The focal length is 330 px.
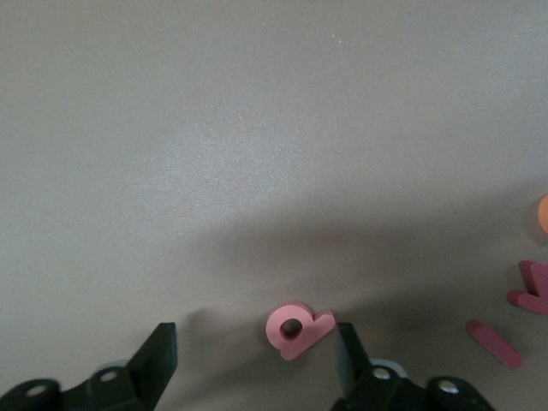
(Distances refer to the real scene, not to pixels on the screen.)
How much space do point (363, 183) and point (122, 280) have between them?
5.32 inches

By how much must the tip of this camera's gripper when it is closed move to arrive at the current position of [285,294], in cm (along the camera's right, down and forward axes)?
(1.5, -1.8, 0.8)

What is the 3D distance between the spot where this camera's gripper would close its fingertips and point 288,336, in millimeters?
18

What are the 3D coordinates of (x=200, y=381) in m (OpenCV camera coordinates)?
(-0.040, 0.091, 0.174)

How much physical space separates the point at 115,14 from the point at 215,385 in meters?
0.201

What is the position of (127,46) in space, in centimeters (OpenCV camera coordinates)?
(-7.7, -8.4, 17.1)

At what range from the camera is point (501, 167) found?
16.8cm

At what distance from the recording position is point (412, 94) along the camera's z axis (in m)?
0.168

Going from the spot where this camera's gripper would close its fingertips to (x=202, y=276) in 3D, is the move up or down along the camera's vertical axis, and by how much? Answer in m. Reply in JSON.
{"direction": "up", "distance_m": 0.027}

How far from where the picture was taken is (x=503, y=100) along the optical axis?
0.168 metres

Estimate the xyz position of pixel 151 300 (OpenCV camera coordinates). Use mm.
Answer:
(-66, 48, 173)

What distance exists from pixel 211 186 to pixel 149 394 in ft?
0.313

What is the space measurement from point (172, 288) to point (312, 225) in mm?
80

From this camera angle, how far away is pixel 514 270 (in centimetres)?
17.0

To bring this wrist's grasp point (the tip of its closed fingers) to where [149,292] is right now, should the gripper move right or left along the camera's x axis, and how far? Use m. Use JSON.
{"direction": "left", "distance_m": 0.056}

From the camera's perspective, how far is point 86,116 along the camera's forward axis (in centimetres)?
17.2

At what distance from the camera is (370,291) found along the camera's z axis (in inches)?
6.74

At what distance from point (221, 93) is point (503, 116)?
0.144 m

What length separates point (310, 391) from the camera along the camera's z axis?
0.568 ft

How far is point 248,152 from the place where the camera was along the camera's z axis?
17.1 cm

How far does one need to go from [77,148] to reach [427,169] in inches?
7.16

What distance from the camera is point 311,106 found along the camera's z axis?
16.9 cm
